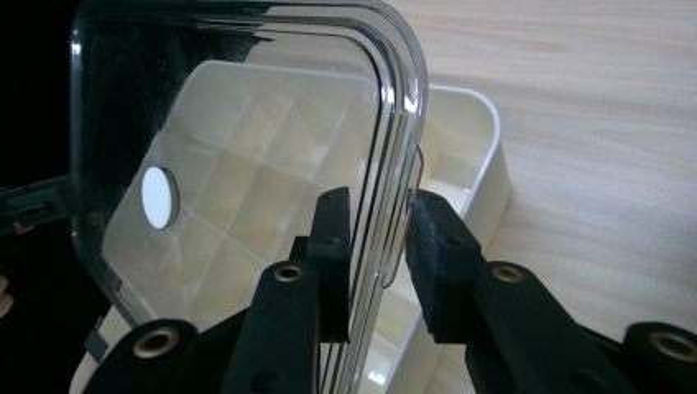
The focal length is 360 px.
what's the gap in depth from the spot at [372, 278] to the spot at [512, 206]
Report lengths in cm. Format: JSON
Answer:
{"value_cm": 11.5}
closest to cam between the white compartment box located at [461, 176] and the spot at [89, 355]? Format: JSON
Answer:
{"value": "white compartment box located at [461, 176]"}
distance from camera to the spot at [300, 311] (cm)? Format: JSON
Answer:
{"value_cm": 6.1}
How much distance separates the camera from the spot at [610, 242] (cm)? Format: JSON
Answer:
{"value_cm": 18.6}
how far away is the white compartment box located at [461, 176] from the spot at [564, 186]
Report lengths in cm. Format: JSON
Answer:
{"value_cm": 6.0}
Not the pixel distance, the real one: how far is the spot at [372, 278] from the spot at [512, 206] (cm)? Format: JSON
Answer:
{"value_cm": 15.0}
